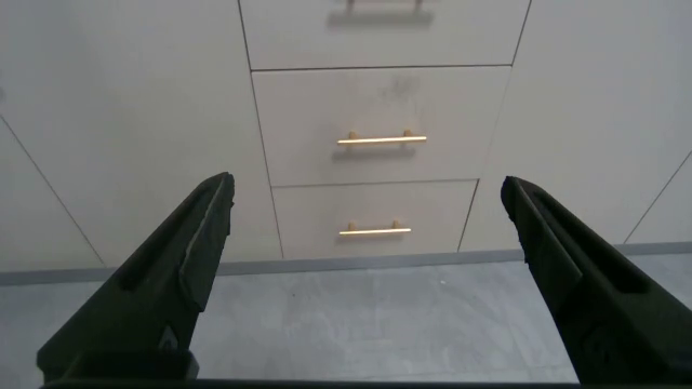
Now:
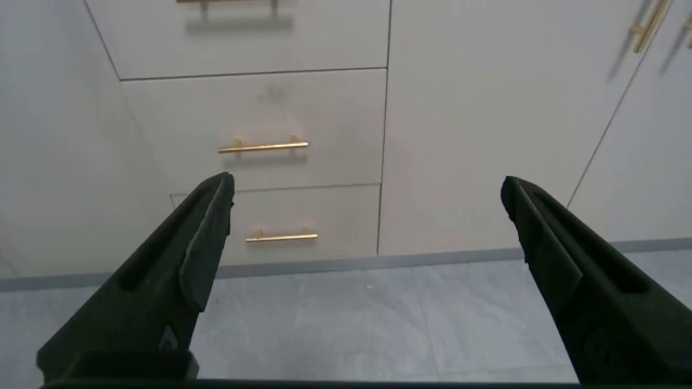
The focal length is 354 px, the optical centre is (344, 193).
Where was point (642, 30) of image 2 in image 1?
out of view
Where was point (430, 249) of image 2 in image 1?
[499, 245]
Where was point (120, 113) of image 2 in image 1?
[242, 106]
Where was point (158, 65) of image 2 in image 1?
[290, 59]
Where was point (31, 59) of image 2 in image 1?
[172, 52]
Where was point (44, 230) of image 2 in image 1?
[136, 223]
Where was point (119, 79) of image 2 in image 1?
[250, 70]
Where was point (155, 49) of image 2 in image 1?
[291, 43]
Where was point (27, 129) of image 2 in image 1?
[148, 120]
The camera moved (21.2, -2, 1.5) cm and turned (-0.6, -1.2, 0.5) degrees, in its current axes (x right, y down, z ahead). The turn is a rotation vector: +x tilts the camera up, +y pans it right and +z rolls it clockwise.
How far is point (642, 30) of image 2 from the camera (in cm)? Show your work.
Match in image 1: out of view, so can't triangulate
Depth ≈ 56.4 cm
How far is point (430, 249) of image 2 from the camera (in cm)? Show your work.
Match in image 1: (499, 245)
Lens distortion: small
Without the rotation = (499, 245) rotated by (0.6, 1.2, -0.5) degrees = (508, 240)
Parallax in x = 508 - 430 = 78 px
Pixels from centre = 508 - 344 = 164 px
Depth = (focal length * move right - pixels from centre * move ahead) / parallax = (354 * 21.2 - 164 * 1.5) / 78 = (7504.8 - 246) / 78 = 7258.8 / 78 = 93.1 cm
